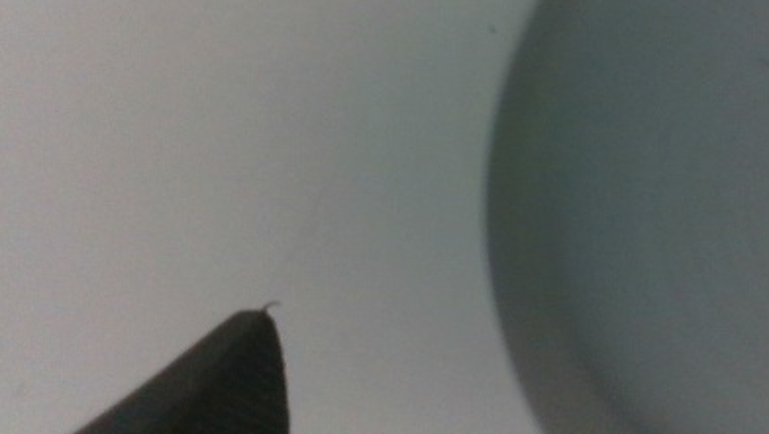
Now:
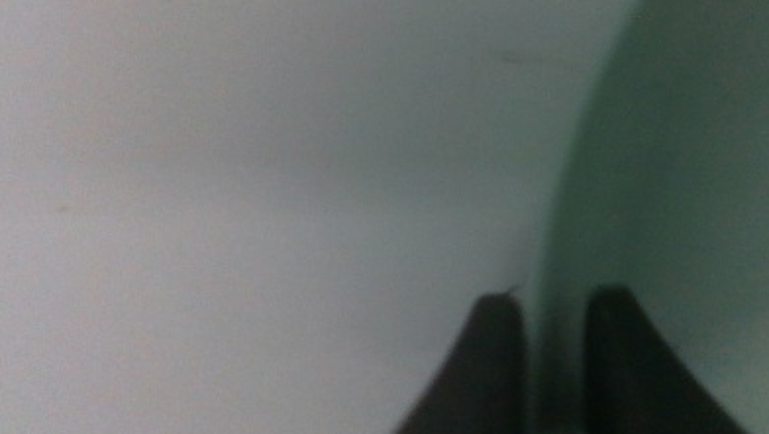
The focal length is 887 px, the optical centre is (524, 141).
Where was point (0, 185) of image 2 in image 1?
out of view
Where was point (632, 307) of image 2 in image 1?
on the gripper
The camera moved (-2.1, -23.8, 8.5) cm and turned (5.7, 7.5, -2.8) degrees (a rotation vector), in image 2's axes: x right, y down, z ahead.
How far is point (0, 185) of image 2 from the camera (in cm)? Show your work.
Same point in image 1: out of view, so can't triangulate
Estimated depth ≈ 12.7 cm
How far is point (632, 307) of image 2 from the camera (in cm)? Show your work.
Same point in image 1: it moves with the camera, so can't triangulate
Estimated depth ≈ 11.4 cm
